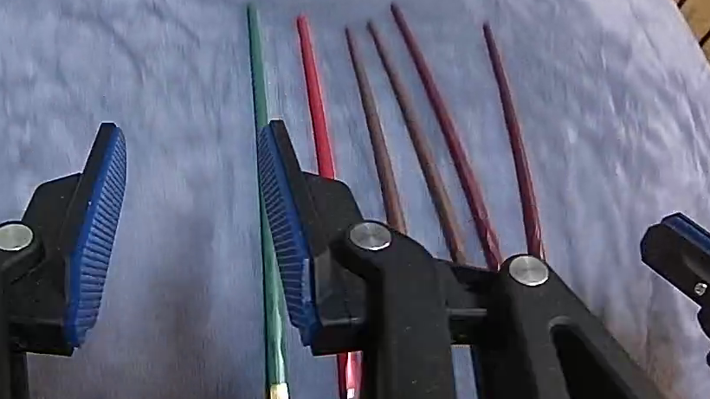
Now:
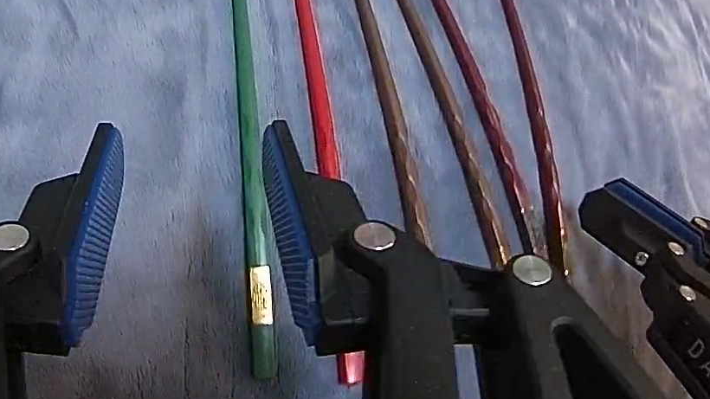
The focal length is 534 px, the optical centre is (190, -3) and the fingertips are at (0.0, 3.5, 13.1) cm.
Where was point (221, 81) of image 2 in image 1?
[245, 219]
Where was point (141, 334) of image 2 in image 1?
out of view
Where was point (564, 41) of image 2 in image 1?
[564, 157]
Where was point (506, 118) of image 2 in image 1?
[504, 240]
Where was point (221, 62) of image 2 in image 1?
[245, 201]
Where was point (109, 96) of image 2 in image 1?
[141, 233]
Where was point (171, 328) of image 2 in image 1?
out of view
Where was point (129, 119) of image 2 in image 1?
[161, 257]
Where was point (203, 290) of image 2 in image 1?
out of view
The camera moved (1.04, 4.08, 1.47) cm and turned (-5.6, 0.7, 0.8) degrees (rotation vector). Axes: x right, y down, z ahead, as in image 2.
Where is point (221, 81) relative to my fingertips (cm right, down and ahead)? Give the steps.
In image 1: (245, 219)
Lens distortion: too large to triangulate
Estimated depth ≈ 20.8 cm
Right of the camera = (x − centre x) × depth / focal length = (221 − 190) × 20.8 / 534 = 1.2 cm
Down from the camera = (y − centre y) × depth / focal length = (81 − (-3)) × 20.8 / 534 = 3.3 cm
From the fingertips = (right, down, depth) − fingertips = (1.2, 3.3, 20.8) − (0.0, 3.5, 13.1) = (1.2, -0.2, 7.7) cm
Between the fingers? no
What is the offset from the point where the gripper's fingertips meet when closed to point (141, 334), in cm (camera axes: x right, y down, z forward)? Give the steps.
In image 1: out of view, so can't triangulate
Estimated depth ≈ 14.5 cm
Right of the camera ≈ -1.6 cm
Down from the camera ≈ 10.8 cm
From the fingertips = (right, down, depth) − fingertips = (-1.6, 10.8, 14.5) − (0.0, 3.5, 13.1) = (-1.6, 7.3, 1.4) cm
Between the fingers? no
